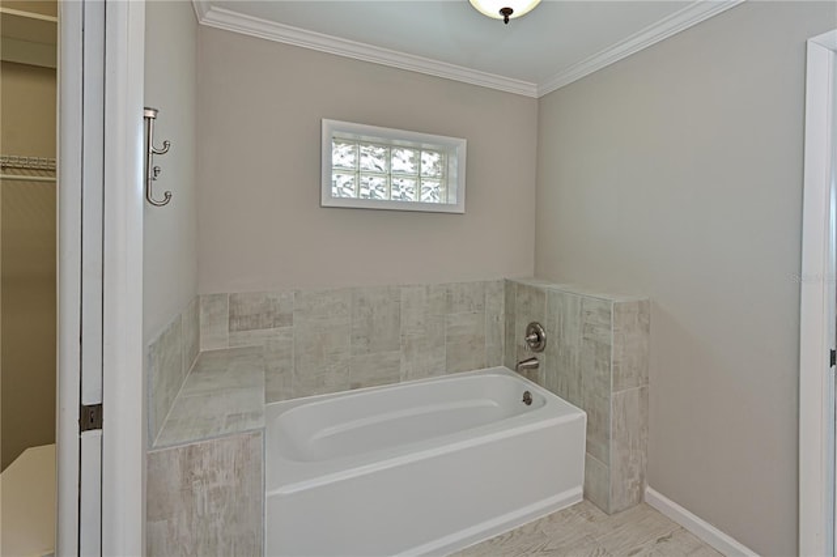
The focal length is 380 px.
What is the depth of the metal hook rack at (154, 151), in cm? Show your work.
Edges: (156, 108), (158, 207)
Physical size ≈ 29.8 cm
Size in the image = √((158 − 156)² + (207 − 108)²) = 99 px
Distance from the camera = focal length × physical size ÷ size in the image = 380 × 29.8 ÷ 99 = 114.4 cm
